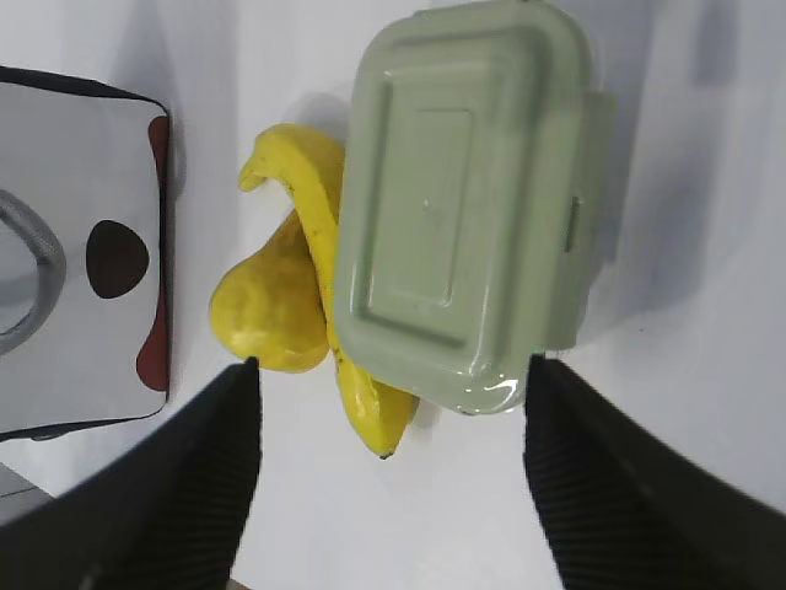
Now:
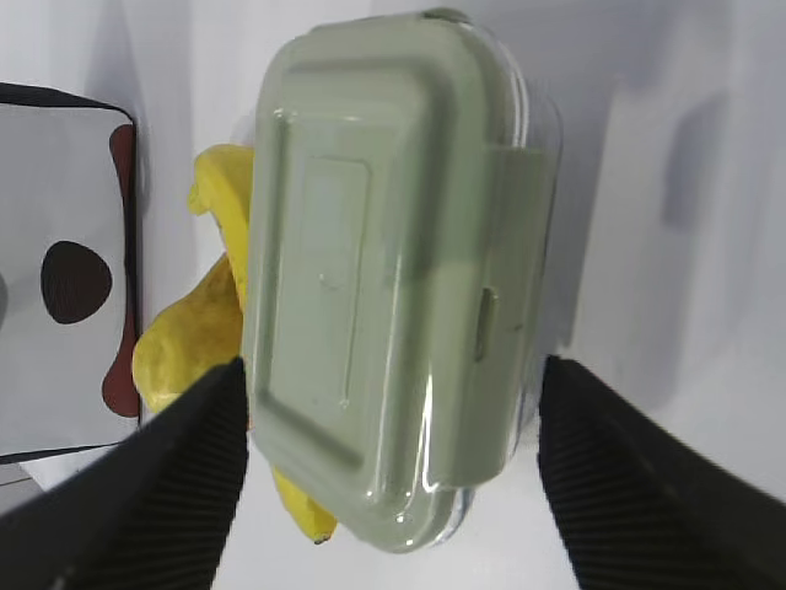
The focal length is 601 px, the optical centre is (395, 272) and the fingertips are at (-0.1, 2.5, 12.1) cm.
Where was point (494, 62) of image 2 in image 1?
[580, 29]
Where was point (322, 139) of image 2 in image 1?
[427, 96]
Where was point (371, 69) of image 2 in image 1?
[479, 38]
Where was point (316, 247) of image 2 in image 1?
[420, 181]
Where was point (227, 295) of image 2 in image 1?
[296, 249]
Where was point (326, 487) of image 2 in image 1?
[426, 374]
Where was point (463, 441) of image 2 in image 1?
[554, 316]
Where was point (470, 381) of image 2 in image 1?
[561, 267]
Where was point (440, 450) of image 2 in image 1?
[536, 323]
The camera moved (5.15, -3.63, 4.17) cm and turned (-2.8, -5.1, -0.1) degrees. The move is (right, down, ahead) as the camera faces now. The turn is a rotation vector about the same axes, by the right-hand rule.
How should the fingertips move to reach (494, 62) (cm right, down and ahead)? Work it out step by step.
Match in image 1: (580, 29)
Lens distortion: small
Without the rotation = (580, 29) rotated by (2.8, 5.1, 0.1) degrees = (646, -14)
Shift in x = 646 - 494 = 152 px
Pixels from centre = 646 - 395 = 251 px
Depth = (focal length * move right - pixels from centre * move ahead) / shift = (601 * 5.15 - 251 * 4.17) / 152 = (3095.15 - 1046.67) / 152 = 2048.48 / 152 = 13.5 cm
Right of the camera = (x - centre x) * depth / focal length = (494 - 395) * 13.5 / 601 = 2.2 cm
Down from the camera = (y - centre y) * depth / focal length = (62 - 272) * 13.5 / 601 = -4.7 cm
From the fingertips = (right, down, depth) - fingertips = (2.2, -4.7, 13.5) - (-0.1, 2.5, 12.1) = (2.3, -7.2, 1.4) cm
Between the fingers? no
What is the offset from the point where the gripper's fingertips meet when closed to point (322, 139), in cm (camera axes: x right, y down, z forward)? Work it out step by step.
Match in image 1: (427, 96)
Lens distortion: small
Without the rotation = (427, 96) rotated by (2.8, 5.1, 0.1) degrees = (482, 62)
Shift in x = 482 - 322 = 160 px
Pixels from centre = 482 - 395 = 87 px
Depth = (focal length * move right - pixels from centre * move ahead) / shift = (601 * 5.15 - 87 * 4.17) / 160 = (3095.15 - 362.79) / 160 = 2732.36 / 160 = 17.1 cm
Right of the camera = (x - centre x) * depth / focal length = (322 - 395) * 17.1 / 601 = -2.1 cm
Down from the camera = (y - centre y) * depth / focal length = (139 - 272) * 17.1 / 601 = -3.8 cm
From the fingertips = (right, down, depth) - fingertips = (-2.1, -3.8, 17.1) - (-0.1, 2.5, 12.1) = (-2.0, -6.3, 5.0) cm
Between the fingers? no
